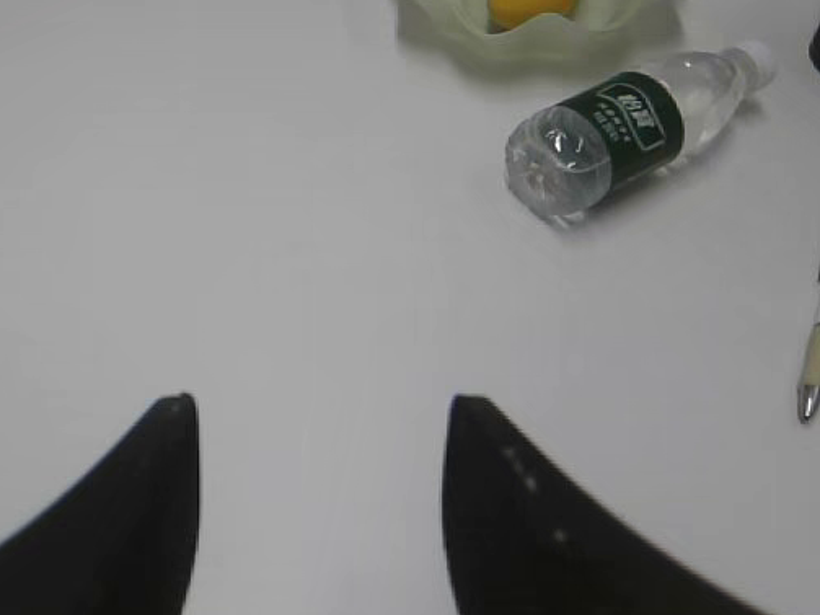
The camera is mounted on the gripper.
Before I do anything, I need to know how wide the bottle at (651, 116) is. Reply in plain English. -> It measures about 5.3cm.
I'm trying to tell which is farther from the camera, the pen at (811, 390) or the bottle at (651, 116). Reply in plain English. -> Farther: the bottle
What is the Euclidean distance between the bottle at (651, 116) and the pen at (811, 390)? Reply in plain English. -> 15.2cm
